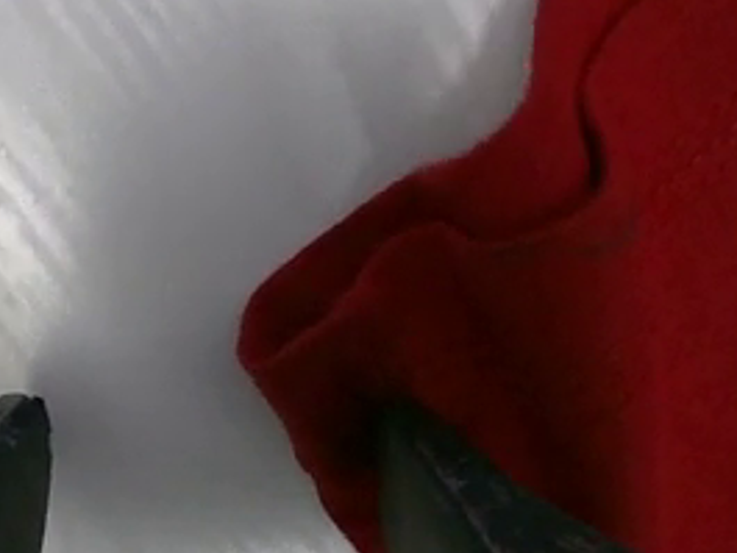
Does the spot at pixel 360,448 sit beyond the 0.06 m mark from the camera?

yes

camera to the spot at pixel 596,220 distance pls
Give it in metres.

0.139 m

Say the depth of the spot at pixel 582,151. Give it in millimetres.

139 mm

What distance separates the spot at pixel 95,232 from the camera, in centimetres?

14.2 cm

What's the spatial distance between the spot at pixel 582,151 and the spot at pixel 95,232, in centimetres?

6.3 cm

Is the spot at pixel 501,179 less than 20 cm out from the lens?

yes

